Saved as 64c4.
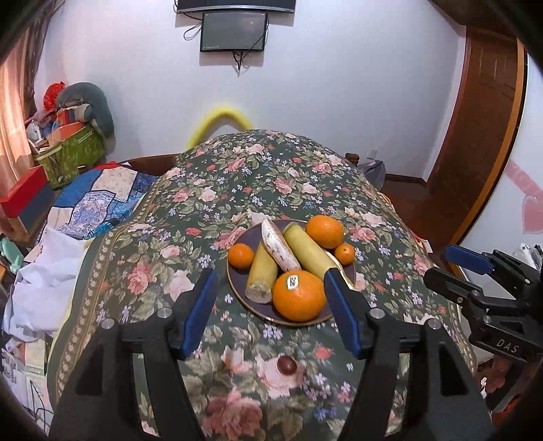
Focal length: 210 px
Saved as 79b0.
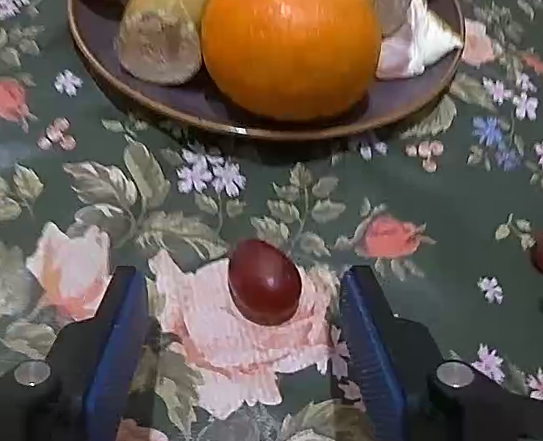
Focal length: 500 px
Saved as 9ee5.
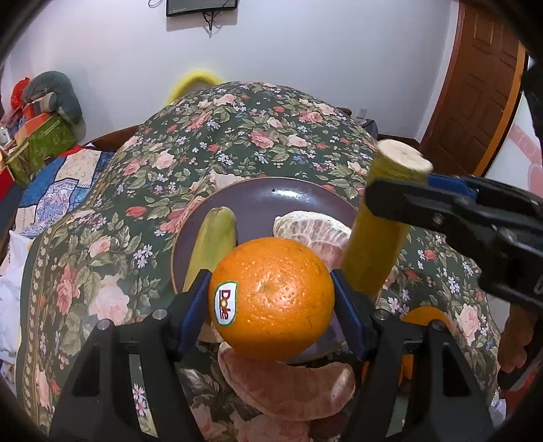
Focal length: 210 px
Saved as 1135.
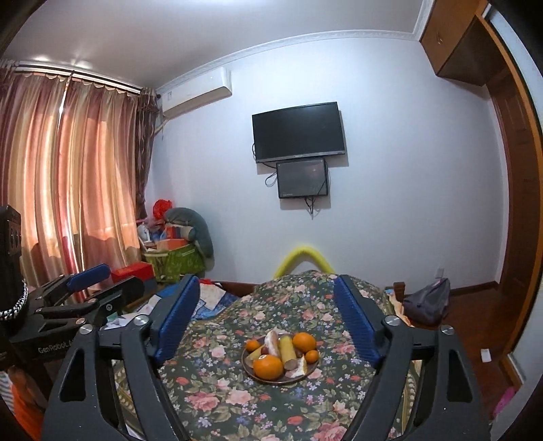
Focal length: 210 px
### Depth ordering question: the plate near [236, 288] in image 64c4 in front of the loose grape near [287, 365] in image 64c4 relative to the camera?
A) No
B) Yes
A) No

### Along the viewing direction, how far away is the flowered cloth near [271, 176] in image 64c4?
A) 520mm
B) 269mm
A) 520mm

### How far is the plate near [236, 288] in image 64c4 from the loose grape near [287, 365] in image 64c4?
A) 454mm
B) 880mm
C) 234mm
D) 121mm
D) 121mm

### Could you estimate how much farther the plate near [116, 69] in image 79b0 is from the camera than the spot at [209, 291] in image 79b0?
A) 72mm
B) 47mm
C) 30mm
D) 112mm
C) 30mm

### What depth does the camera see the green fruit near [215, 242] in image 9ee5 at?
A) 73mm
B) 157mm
B) 157mm

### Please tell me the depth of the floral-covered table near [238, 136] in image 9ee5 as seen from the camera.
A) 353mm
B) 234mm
A) 353mm

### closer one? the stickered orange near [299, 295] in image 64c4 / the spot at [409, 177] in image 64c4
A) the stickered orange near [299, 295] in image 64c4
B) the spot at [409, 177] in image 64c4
A) the stickered orange near [299, 295] in image 64c4

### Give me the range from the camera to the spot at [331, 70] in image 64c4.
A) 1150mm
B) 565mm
A) 1150mm

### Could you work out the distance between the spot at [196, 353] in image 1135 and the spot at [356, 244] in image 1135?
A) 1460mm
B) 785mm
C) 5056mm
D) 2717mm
A) 1460mm

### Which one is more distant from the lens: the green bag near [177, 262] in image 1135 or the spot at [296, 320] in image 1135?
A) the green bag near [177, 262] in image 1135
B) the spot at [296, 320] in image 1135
A) the green bag near [177, 262] in image 1135

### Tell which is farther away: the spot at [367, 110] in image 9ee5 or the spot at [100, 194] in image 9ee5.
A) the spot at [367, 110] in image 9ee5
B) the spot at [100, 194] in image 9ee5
A) the spot at [367, 110] in image 9ee5

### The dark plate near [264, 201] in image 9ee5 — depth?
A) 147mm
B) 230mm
B) 230mm

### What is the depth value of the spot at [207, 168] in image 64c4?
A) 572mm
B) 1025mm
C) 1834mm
A) 572mm

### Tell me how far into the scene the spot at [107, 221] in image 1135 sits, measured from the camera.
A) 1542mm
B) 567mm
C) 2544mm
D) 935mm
A) 1542mm

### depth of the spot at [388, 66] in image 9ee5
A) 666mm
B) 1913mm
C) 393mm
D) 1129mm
D) 1129mm

